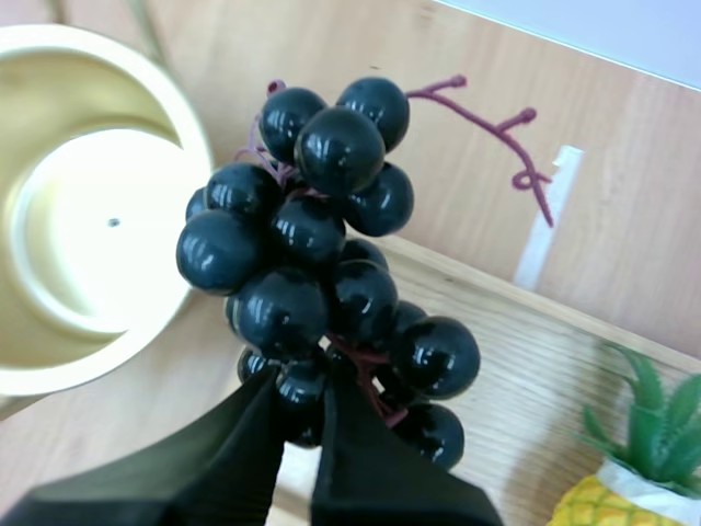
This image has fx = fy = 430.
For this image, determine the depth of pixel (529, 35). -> Pixel (529, 35) sits about 25.7 cm away.
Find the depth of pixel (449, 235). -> I'd estimate 24.9 cm.
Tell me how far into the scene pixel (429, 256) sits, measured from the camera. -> Looks like 22.5 cm.
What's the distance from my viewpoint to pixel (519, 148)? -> About 24.9 cm.
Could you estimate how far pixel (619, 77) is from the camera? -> I'd estimate 25.2 cm.
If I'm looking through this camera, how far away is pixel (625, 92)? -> That's 25.1 cm.
